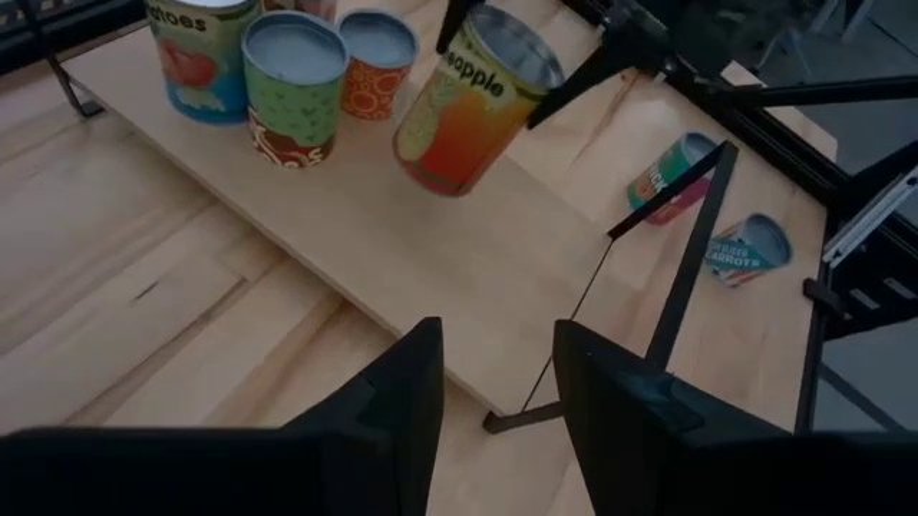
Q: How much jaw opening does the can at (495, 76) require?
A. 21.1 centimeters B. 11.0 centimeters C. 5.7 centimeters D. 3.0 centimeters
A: C
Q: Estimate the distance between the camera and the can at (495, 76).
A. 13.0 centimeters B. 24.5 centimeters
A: B
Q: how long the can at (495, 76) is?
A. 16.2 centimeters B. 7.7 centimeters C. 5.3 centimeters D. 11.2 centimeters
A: D
